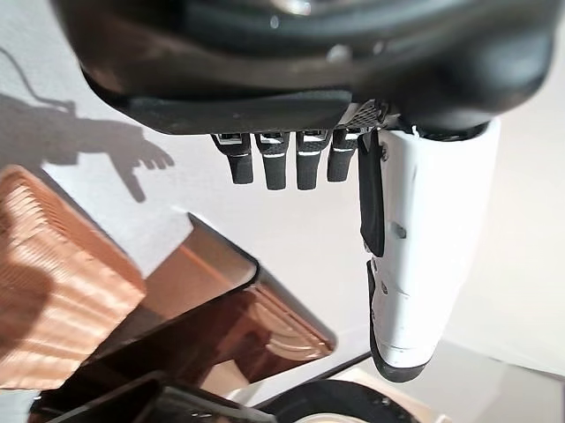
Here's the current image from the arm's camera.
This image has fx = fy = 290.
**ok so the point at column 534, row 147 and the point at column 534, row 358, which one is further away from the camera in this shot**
point at column 534, row 358

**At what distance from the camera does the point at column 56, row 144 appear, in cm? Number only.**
50.2

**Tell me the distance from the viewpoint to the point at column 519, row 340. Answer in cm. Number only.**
129.8

